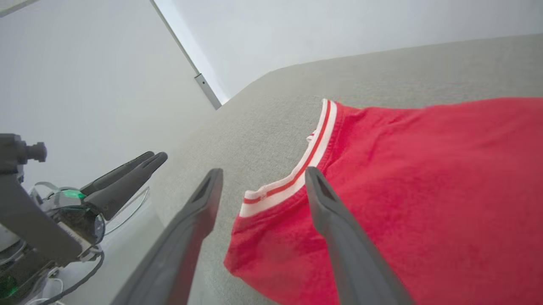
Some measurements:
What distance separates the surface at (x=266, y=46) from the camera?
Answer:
73.8 centimetres
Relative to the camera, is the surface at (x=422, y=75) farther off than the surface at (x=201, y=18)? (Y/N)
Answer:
N
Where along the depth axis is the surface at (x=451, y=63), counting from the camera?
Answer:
25.6 centimetres
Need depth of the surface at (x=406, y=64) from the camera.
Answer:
31.3 centimetres
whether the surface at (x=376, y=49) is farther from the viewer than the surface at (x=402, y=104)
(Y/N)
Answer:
Y
